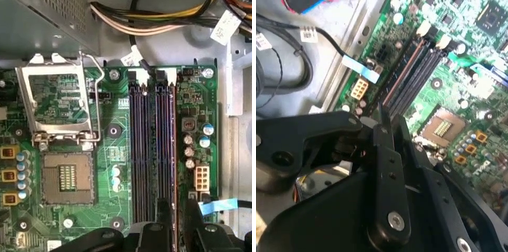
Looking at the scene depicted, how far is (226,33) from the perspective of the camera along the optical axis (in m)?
0.188

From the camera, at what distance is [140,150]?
0.220 meters

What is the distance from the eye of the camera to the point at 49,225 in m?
0.240

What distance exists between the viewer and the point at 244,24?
19.6 cm

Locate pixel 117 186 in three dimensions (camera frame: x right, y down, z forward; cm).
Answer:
(-0.6, 4.7, 23.0)

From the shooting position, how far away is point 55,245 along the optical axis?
240 millimetres

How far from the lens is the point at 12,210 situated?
0.242 meters

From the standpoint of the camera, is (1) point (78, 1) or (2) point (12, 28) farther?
(1) point (78, 1)

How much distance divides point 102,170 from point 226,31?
13.9cm

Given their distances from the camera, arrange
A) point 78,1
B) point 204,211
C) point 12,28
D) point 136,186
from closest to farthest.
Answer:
point 12,28 < point 78,1 < point 204,211 < point 136,186

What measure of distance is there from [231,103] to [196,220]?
125 mm

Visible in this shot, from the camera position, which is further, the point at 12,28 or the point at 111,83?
the point at 111,83

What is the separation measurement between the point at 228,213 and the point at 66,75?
171 millimetres

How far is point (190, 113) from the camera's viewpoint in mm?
217

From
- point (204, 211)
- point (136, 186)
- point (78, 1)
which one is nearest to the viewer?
point (78, 1)

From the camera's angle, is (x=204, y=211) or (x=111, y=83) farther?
(x=111, y=83)

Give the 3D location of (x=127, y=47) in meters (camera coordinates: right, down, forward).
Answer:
(0.001, -0.063, 0.230)

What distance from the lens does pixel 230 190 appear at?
234 millimetres

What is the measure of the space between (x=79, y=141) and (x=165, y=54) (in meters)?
0.096

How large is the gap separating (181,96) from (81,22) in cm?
8.9

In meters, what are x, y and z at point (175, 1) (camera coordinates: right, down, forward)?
(0.039, -0.099, 0.222)

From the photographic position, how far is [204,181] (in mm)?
215
